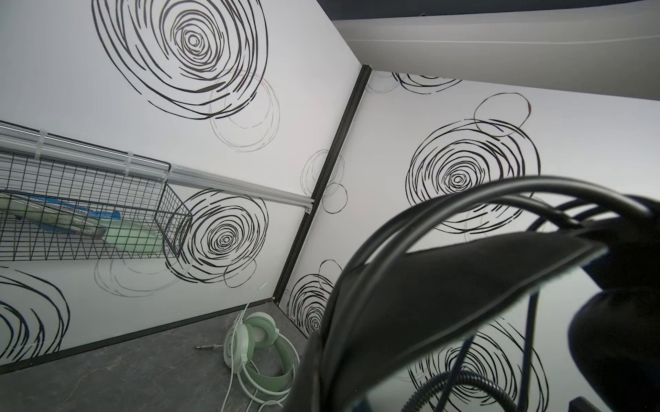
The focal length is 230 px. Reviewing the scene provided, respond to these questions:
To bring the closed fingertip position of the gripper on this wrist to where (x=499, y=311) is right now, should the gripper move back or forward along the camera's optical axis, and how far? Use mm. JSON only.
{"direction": "back", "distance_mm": 35}

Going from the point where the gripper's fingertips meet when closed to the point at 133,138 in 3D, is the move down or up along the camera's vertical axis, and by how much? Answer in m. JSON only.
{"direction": "up", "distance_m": 0.186}

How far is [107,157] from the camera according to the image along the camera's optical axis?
42.6 cm

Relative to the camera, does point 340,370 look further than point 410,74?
No

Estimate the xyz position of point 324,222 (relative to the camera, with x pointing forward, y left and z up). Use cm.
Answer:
(92.3, 1.4, -5.0)

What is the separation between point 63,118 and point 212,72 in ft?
0.889

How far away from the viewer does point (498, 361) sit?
56.5 centimetres

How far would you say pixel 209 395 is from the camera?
532 millimetres

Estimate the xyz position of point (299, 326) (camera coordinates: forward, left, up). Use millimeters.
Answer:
(937, 113, -444)

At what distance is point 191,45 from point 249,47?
129 millimetres

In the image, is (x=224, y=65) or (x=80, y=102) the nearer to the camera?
(x=80, y=102)

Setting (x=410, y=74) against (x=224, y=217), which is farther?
(x=410, y=74)

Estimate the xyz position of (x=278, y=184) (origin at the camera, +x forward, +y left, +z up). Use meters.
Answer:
(0.789, 0.168, 0.080)

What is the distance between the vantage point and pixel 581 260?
0.203ft

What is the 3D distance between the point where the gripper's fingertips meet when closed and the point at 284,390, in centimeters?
66.8

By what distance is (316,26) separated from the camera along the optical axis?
0.658 m

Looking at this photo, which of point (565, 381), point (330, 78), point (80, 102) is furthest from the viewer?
point (330, 78)

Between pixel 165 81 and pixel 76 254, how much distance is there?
38.4cm

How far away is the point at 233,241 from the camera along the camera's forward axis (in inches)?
29.68

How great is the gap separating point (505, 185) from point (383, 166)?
74.7 cm

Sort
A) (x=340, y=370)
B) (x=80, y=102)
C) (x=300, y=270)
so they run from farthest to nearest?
(x=300, y=270) → (x=80, y=102) → (x=340, y=370)

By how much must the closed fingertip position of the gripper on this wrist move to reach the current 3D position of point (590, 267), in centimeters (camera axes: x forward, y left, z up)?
(1.0, -12.0, 2.6)

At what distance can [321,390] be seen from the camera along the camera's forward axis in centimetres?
6.6

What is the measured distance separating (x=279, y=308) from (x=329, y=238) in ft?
1.105

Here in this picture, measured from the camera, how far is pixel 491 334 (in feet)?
1.902

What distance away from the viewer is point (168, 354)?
1.897 ft

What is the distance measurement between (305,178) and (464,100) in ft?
1.829
